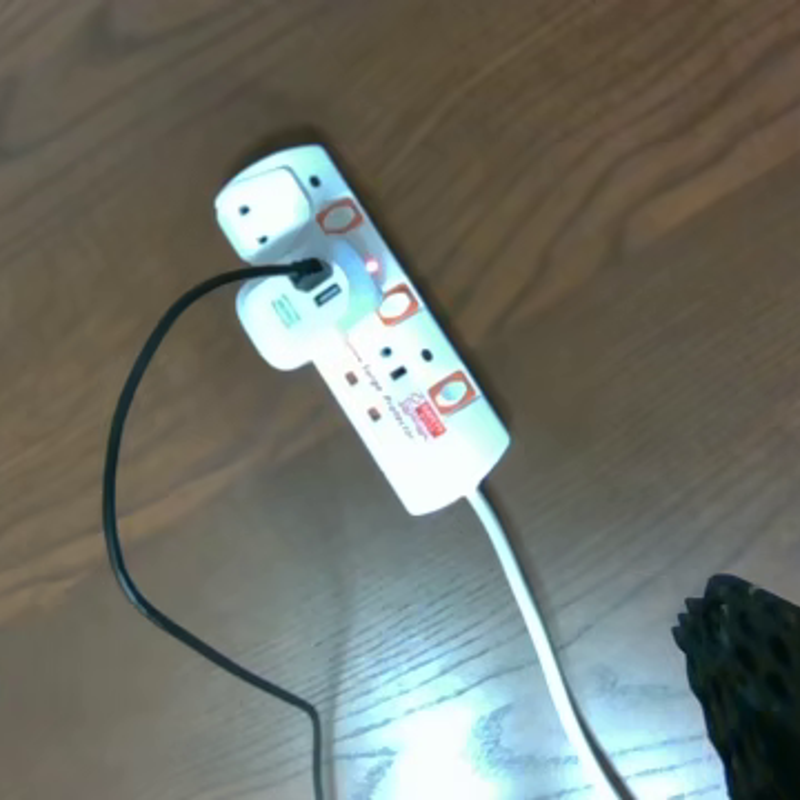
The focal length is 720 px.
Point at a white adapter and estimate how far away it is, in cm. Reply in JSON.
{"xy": [347, 323], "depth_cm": 35.2}
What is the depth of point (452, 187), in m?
0.387
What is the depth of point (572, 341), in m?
0.379
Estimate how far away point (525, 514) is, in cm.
38.9
